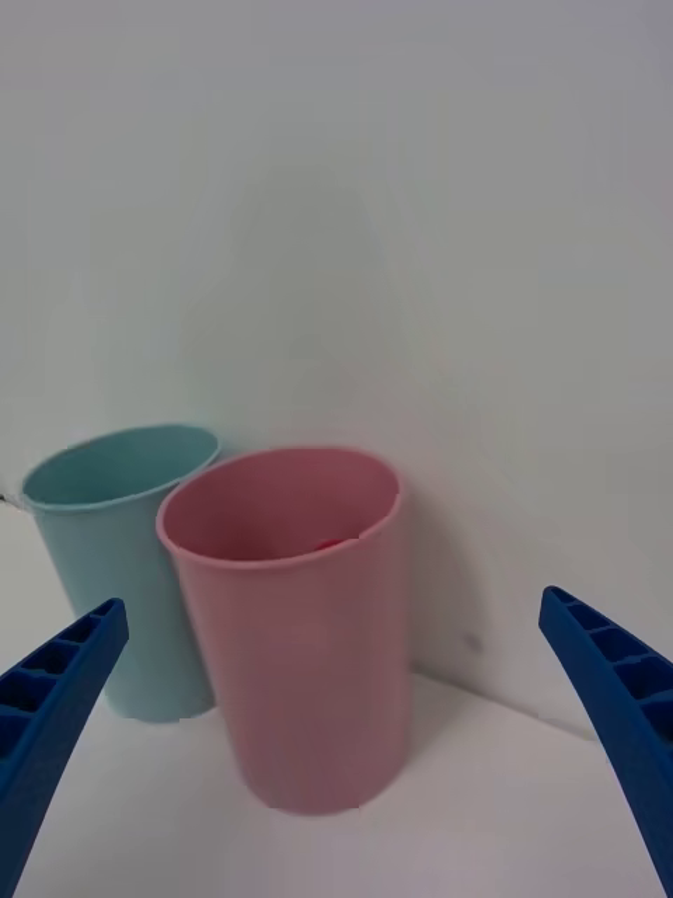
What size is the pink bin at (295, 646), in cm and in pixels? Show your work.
Real size ≈ 26.8 cm
Edges: (261, 452), (378, 793)
Apparent size = √((378 - 261)² + (793 - 452)²) = 361 px
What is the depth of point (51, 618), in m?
0.628
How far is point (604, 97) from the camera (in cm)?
27.5
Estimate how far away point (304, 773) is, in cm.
37.4
